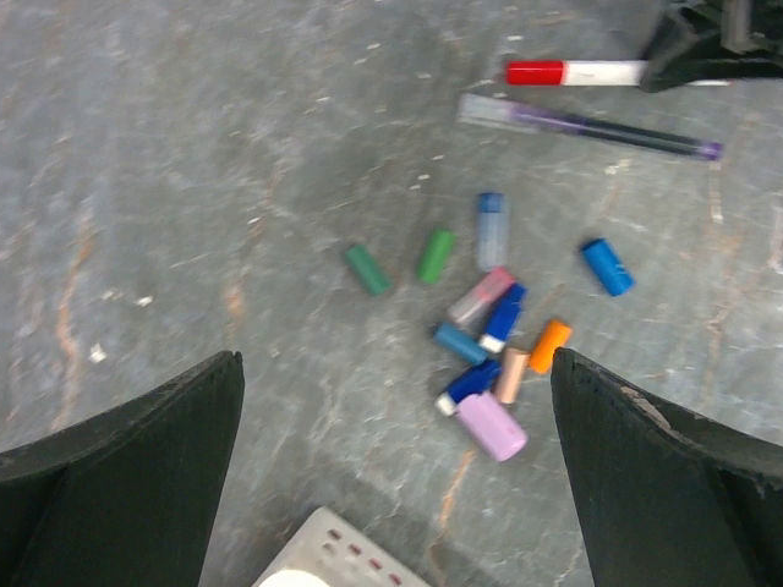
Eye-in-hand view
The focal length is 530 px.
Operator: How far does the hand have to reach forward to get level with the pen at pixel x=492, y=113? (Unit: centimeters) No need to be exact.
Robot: about 18 cm
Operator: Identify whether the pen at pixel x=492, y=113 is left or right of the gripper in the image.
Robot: right
